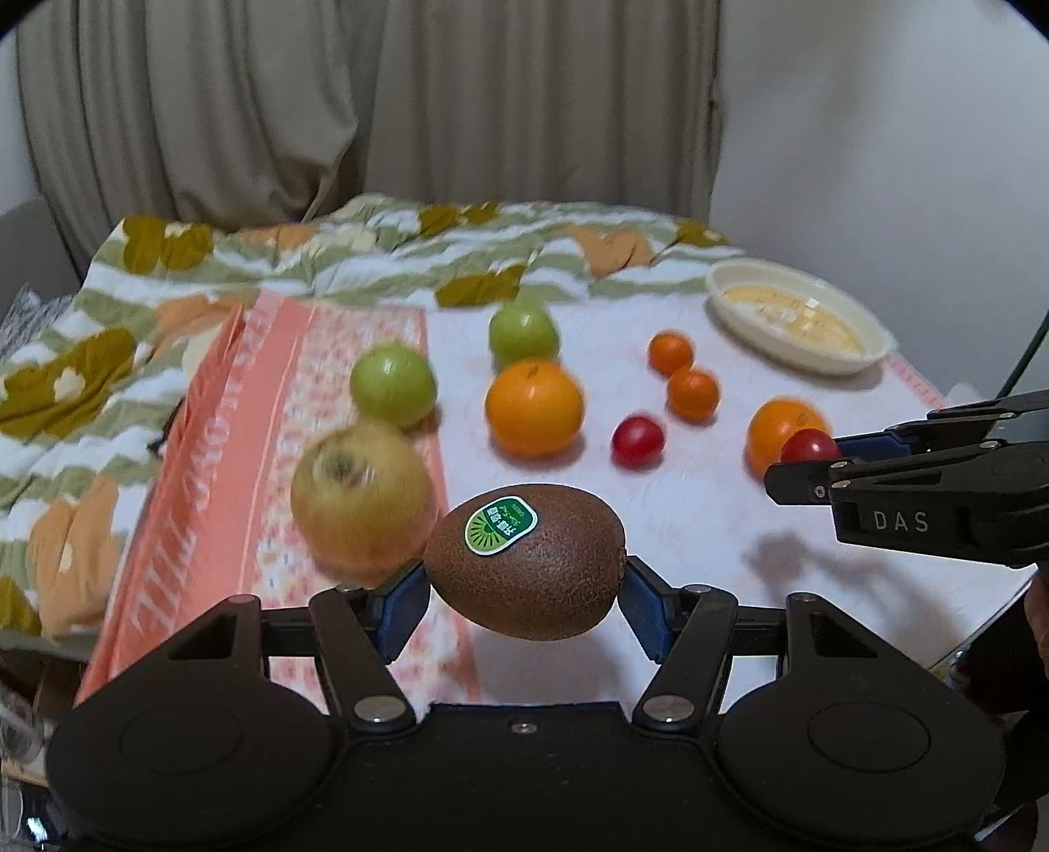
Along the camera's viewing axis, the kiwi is 12.6 cm out.
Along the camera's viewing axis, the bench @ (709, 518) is 25.9 cm out.
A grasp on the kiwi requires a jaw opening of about 5.8 cm.
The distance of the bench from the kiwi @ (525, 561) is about 16.9 cm.
